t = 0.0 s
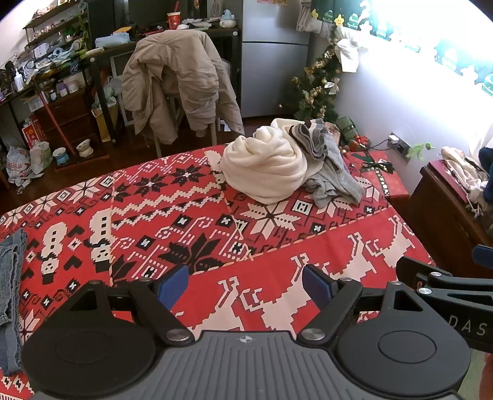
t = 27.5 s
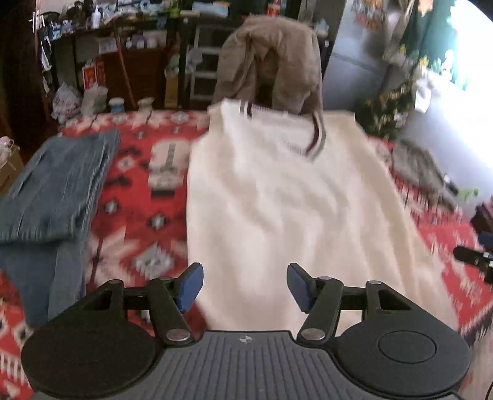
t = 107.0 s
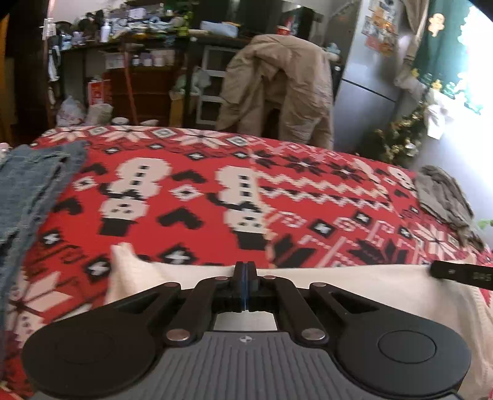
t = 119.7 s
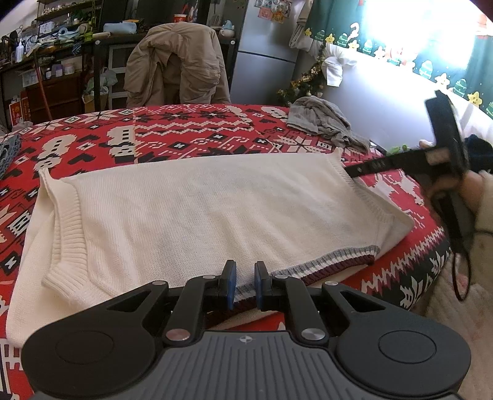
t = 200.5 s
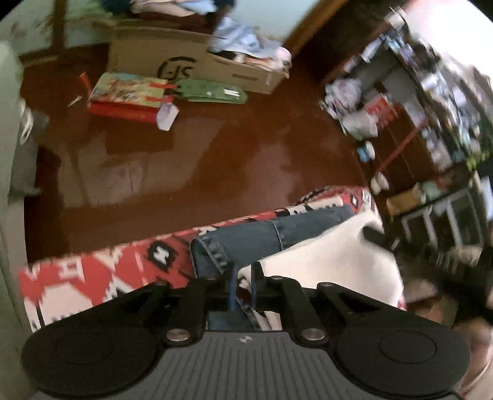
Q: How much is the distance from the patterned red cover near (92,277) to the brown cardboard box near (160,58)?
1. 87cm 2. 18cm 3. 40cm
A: 1
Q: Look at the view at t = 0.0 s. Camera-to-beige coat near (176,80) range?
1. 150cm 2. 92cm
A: 2
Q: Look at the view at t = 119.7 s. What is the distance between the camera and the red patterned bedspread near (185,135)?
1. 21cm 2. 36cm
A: 2
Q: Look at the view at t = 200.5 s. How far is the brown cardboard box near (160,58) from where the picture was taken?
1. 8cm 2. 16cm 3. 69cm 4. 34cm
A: 3
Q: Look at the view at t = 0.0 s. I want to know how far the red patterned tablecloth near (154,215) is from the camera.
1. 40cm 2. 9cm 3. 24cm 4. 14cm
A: 1
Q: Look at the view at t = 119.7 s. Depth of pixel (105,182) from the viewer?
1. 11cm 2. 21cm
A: 2
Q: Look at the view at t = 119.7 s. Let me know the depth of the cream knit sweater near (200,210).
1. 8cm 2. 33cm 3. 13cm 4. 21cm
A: 4
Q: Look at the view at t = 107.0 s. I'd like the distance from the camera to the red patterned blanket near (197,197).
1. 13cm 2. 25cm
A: 2
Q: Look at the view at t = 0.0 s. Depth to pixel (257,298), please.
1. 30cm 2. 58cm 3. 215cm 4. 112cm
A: 1
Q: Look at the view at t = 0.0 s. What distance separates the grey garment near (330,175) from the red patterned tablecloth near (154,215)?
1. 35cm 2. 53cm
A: 1
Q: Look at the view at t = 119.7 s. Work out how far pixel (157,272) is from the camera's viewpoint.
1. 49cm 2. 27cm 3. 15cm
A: 3
